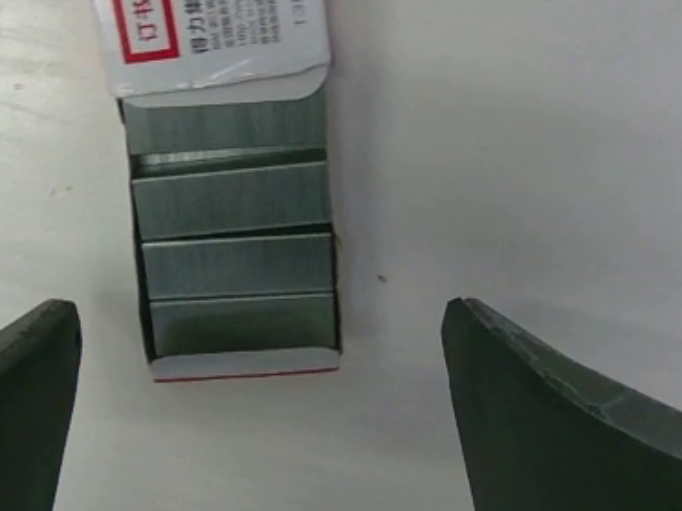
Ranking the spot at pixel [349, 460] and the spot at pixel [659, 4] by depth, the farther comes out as the spot at pixel [349, 460].
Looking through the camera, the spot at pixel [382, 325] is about 17 cm away.
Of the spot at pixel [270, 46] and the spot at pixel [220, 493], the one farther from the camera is the spot at pixel [220, 493].
